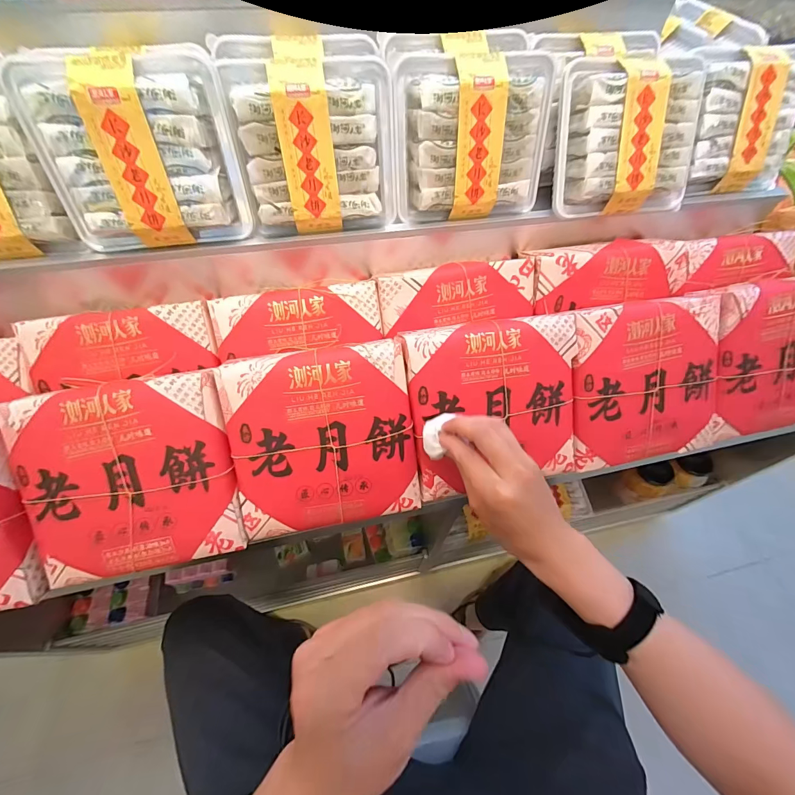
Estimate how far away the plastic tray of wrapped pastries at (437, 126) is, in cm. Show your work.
Edge pixels: (442, 53), (442, 221)
True size ≈ 18.2 cm
Size in the image = 221 − 53 = 168 px
Focal length ≈ 370 px
Depth = focal length × true size ÷ size in the image = 370 × 18.2 ÷ 168 = 40.1 cm
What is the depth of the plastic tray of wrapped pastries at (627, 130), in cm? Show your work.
Edge pixels: (629, 54), (628, 211)
True size ≈ 17.9 cm
Size in the image = √((629 − 628)² + (211 − 54)²) = 157 px
Depth = focal length × true size ÷ size in the image = 370 × 17.9 ÷ 157 = 42.2 cm
